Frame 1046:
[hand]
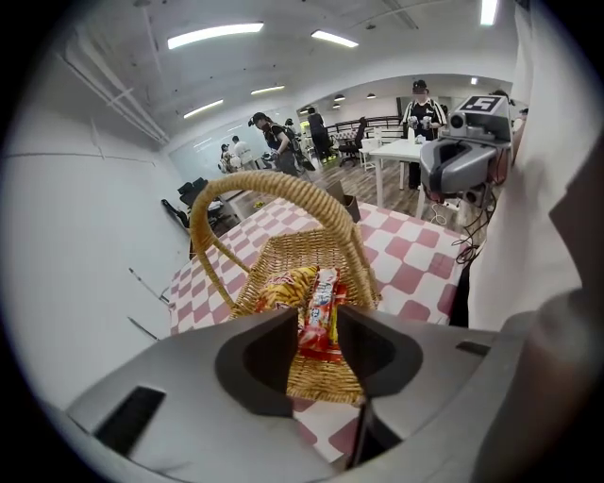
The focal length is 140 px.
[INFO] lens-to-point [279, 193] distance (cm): 6.5
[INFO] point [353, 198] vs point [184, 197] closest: point [353, 198]
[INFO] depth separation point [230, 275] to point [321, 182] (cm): 233.9
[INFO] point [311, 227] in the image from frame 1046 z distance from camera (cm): 58.7
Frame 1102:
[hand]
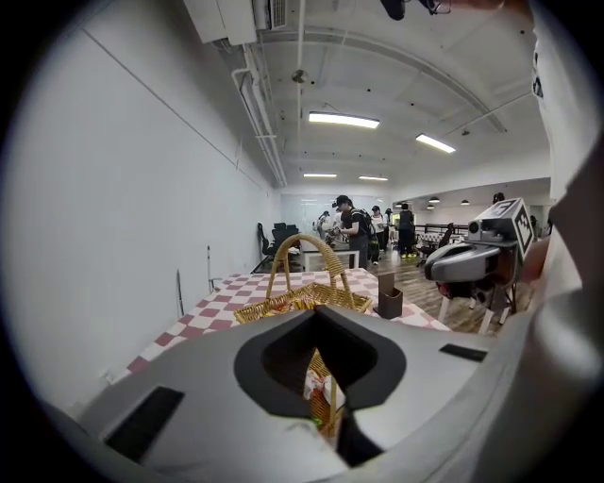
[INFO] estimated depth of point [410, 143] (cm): 328.9
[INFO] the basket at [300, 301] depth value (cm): 22.4
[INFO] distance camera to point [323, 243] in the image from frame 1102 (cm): 18.5
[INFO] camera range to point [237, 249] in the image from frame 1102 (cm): 227.2
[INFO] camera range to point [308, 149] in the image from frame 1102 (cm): 426.7
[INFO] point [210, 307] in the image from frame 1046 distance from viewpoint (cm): 41.4
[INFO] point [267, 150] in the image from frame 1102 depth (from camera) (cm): 269.7
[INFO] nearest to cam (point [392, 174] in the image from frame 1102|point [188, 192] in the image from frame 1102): point [188, 192] in the image from frame 1102
